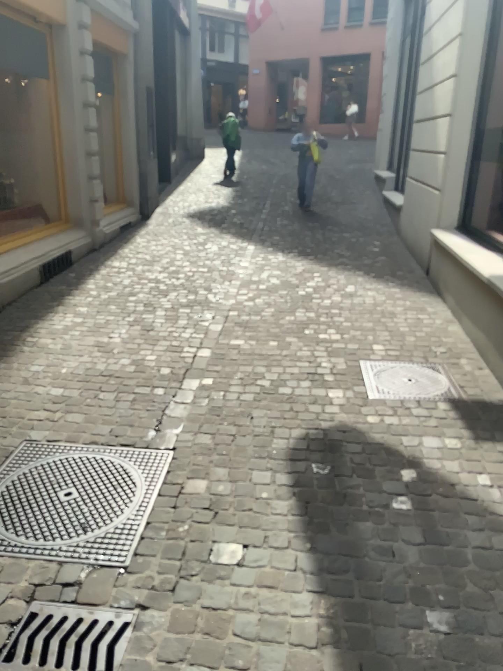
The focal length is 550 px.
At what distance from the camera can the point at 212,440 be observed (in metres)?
2.99

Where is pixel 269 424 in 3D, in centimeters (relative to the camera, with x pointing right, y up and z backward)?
(11, -55, -315)

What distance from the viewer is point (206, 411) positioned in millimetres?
3293

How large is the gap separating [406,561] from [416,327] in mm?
2736

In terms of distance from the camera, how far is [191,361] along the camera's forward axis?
3.98m

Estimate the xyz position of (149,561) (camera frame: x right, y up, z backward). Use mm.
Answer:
(-396, -910, -2141)

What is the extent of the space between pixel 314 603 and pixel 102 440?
4.91 ft

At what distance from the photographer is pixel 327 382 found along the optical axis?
12.0 ft

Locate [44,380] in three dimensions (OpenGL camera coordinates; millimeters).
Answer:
(-1355, -342, -3602)

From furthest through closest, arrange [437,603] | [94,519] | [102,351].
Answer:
[102,351] > [94,519] > [437,603]

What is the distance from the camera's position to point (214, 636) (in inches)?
71.5

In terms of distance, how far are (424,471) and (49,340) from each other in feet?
9.60

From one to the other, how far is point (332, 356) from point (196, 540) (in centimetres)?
211

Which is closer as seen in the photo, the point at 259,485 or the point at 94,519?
the point at 94,519

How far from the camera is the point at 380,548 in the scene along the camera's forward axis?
220cm

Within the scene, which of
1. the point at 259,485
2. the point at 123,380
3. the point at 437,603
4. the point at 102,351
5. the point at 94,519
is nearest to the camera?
the point at 437,603

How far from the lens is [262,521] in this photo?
236 centimetres

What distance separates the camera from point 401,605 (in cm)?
194

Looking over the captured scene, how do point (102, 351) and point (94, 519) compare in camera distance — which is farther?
point (102, 351)

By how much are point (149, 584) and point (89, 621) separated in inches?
9.4

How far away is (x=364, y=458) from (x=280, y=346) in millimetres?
1596

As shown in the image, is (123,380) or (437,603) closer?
(437,603)

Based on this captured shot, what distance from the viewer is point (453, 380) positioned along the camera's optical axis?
144 inches
